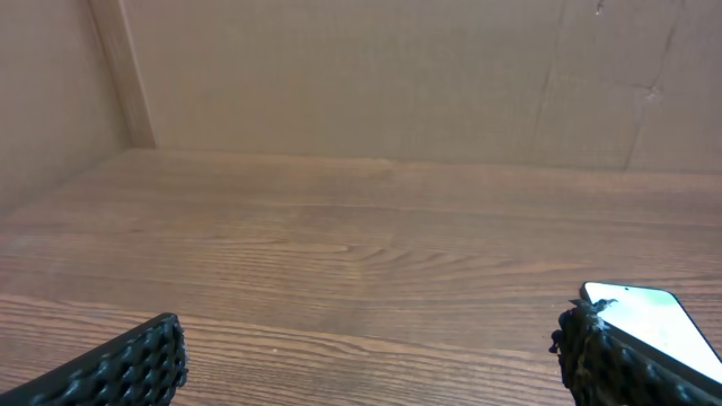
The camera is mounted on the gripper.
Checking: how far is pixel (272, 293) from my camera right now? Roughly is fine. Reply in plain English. Seen from the camera, pixel (272, 293) lies at a depth of 35 cm.
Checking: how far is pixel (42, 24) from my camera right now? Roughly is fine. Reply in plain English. Seen from the camera, pixel (42, 24) lies at a depth of 53 cm.
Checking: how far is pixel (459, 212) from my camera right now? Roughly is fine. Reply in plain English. Seen from the camera, pixel (459, 212) lies at a depth of 47 cm.
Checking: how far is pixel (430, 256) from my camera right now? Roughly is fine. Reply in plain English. Seen from the camera, pixel (430, 256) lies at a depth of 39 cm.
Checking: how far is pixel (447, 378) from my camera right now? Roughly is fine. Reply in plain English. Seen from the camera, pixel (447, 378) lies at a depth of 27 cm.
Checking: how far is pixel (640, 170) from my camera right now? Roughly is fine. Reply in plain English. Seen from the camera, pixel (640, 170) lies at a depth of 57 cm.
